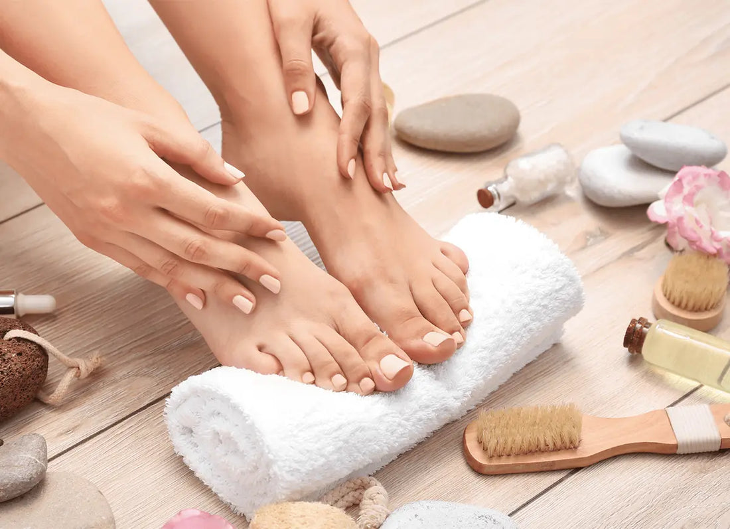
Q1. i need the depth for the white terry towel at <379, 426>
Report lengths in m.
A1. 0.715

Q2. Find the difference in distance from the camera, the white stone at <620, 178> versus the surface at <0, 31>. Report lengths in m.
A2. 0.124

Q3. How far does the camera sit from the smooth river stone at <459, 123>? Report lengths in m.
A3. 0.955

Q4. How far off is the surface at <66, 283> from whoever took this picture? Report lengths in m.
A4. 0.858

Q5. What's the range from the camera to the bottle of bath salt at <530, 178>? Report lengths in m.
A5. 0.899

